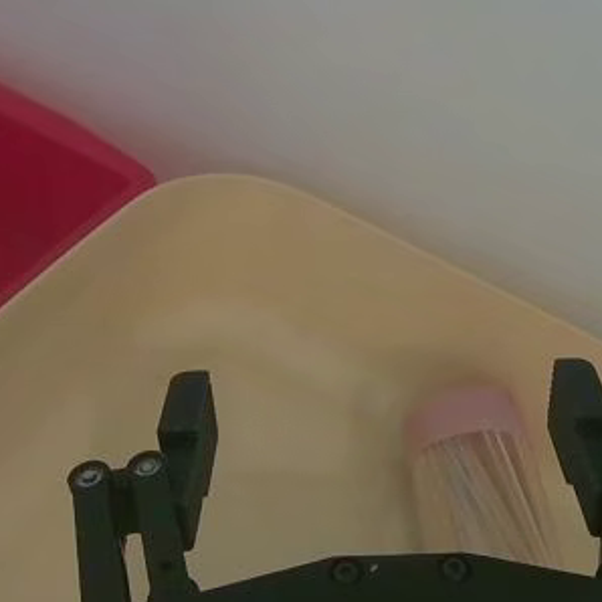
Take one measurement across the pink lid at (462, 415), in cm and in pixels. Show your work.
Actual span ≈ 4.5 cm
Edge pixels: (407, 425), (516, 406)
Apparent span = sqrt((516 - 407)^2 + (425 - 406)^2) = 111 px
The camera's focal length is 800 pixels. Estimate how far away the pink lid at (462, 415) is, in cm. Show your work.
Distance from the camera = focal length * actual span / apparent span = 800 * 4.5 / 111 = 32.4 cm
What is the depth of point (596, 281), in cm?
30.8
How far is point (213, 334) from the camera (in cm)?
34.4
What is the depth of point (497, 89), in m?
0.279
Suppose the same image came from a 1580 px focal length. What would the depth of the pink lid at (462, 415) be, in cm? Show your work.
Distance from the camera = focal length * actual span / apparent span = 1580 * 4.5 / 111 = 64.1 cm
